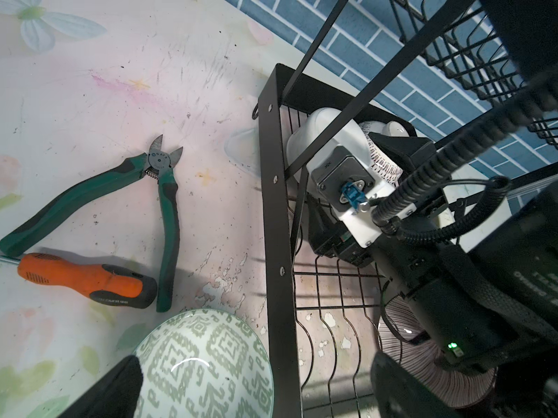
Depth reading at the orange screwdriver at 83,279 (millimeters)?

about 168 millimeters

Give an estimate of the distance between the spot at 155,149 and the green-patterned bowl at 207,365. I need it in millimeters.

about 216 millimeters

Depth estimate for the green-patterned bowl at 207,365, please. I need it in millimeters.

about 209 millimeters

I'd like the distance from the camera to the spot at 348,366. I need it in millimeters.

about 290 millimeters

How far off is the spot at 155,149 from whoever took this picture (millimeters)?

about 251 millimeters

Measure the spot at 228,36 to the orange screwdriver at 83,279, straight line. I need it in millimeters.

about 399 millimeters

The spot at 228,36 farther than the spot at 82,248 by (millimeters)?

about 206 millimeters

